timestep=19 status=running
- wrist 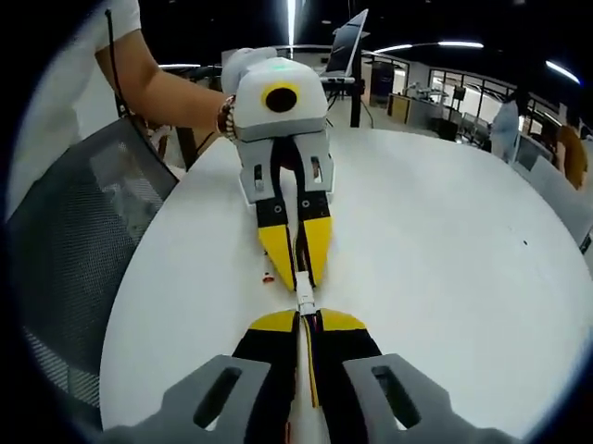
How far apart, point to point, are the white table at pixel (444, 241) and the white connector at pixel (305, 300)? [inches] 6.8
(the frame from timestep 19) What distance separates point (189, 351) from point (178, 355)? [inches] 0.4
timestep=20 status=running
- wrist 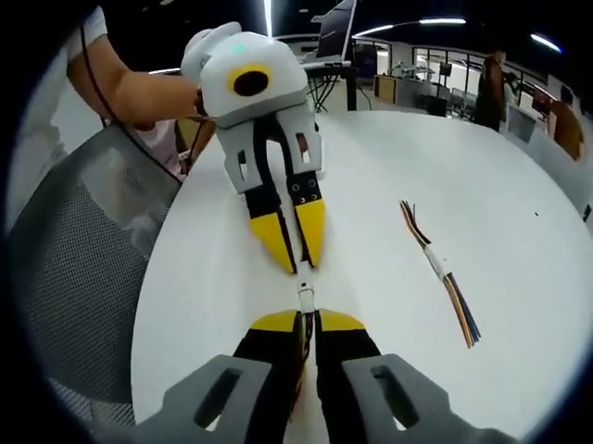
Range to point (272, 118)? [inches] 5.6
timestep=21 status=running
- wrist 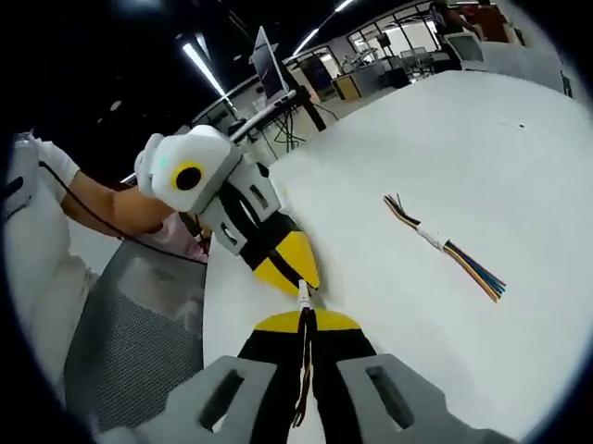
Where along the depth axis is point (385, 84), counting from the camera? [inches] 139.0
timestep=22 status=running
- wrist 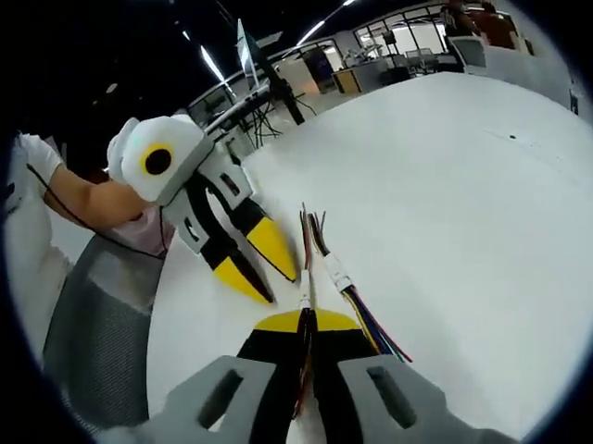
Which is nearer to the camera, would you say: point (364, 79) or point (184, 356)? point (184, 356)
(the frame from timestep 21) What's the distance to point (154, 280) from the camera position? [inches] 9.1
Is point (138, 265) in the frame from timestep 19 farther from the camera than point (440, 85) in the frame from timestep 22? No
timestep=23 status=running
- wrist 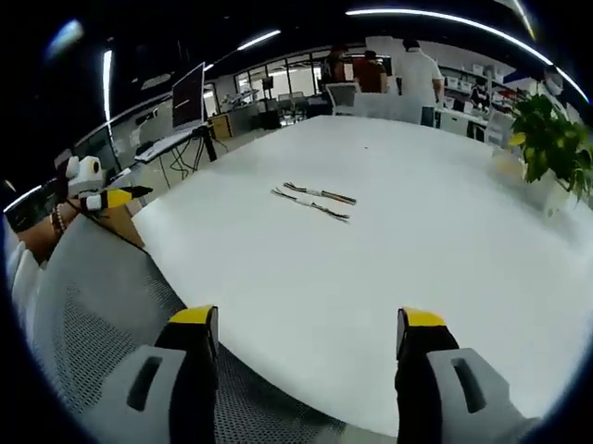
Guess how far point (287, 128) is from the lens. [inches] 36.8
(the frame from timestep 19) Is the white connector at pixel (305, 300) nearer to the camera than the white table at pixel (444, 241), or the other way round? white connector
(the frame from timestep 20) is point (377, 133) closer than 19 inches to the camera Yes
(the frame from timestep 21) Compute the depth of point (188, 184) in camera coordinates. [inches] 5.2
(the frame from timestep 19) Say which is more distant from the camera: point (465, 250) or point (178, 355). point (465, 250)
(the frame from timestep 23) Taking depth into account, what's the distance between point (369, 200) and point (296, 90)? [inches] 223.4
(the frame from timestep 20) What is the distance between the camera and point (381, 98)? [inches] 148.2
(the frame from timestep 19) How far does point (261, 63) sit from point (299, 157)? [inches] 3.5
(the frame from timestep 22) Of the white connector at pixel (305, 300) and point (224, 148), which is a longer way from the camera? point (224, 148)
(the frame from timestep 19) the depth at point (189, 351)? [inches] 4.2
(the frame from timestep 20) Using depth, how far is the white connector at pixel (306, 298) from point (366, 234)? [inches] 3.2
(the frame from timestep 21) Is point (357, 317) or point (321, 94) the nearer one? point (357, 317)
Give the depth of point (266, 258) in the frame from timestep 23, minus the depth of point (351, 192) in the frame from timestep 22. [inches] 2.3
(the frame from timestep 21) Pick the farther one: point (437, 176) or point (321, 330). point (437, 176)
